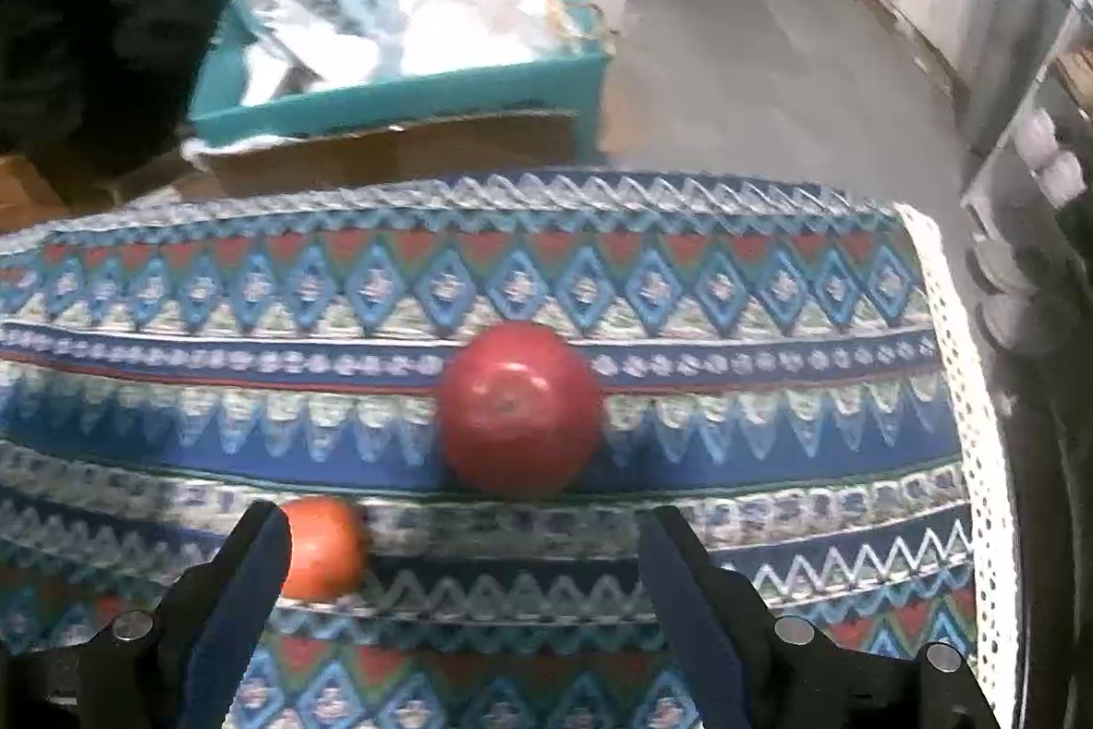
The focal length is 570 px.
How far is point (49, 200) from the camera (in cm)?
75.1
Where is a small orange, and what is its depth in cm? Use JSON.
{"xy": [330, 543], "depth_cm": 21.0}
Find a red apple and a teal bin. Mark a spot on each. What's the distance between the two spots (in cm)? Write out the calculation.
Red apple: pixel (520, 397), depth ≈ 21.1 cm
Teal bin: pixel (551, 84), depth ≈ 41.3 cm
Difference across the image ≈ 24.3 cm
Depth difference = 41.3 − 21.1 = 20.2 cm
Straight-line distance = √(difference across the image² + depth difference²) = √(24.3² + 20.2²) = 31.6 cm
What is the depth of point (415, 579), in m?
0.241
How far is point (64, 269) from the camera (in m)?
0.305
